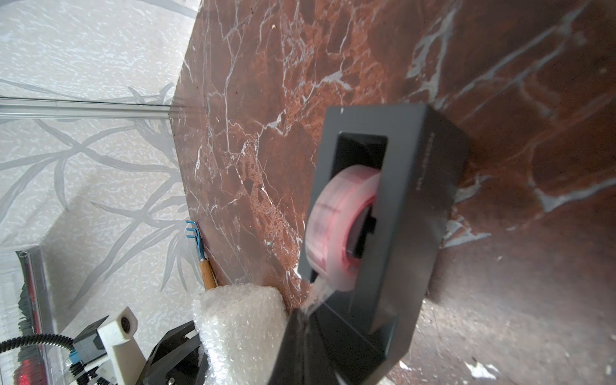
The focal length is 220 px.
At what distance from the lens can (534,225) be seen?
9.1 cm

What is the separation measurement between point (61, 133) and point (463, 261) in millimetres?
856

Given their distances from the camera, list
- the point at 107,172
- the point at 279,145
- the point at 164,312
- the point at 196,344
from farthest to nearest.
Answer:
the point at 164,312 > the point at 107,172 > the point at 196,344 > the point at 279,145

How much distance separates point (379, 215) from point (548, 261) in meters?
0.077

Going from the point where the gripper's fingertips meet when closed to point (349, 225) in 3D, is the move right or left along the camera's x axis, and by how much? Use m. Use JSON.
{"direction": "right", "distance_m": 0.017}

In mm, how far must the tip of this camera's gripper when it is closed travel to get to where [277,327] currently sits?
182

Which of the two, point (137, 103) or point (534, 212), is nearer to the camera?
point (534, 212)

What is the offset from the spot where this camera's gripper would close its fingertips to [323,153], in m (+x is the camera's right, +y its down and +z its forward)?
(0.010, -0.067, 0.003)

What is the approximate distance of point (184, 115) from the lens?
0.504 metres

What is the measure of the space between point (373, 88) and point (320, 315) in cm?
12.5

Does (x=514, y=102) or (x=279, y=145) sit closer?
(x=514, y=102)

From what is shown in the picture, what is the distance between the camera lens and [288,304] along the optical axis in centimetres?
27.0

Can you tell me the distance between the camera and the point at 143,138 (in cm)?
66.4

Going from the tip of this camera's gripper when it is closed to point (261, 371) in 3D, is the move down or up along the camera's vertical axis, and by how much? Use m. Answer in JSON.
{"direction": "down", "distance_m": 0.121}

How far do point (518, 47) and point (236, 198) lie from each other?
324 millimetres

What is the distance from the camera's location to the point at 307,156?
0.196 m

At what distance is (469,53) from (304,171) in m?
0.134

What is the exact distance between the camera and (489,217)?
0.102 metres

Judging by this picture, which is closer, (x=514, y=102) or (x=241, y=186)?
(x=514, y=102)

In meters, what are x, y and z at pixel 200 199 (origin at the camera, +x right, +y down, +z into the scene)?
(-0.247, 0.014, 0.530)

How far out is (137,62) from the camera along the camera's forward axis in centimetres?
47.7

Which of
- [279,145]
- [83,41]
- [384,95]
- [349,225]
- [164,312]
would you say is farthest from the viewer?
[164,312]

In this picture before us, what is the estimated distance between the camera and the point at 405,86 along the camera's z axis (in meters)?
0.121

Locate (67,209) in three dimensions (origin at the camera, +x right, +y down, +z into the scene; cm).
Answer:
(-60.5, 4.0, 55.9)

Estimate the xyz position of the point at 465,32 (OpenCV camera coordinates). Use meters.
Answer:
(0.074, -0.068, 0.098)

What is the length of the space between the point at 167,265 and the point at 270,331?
586mm

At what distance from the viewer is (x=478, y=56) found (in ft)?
0.313
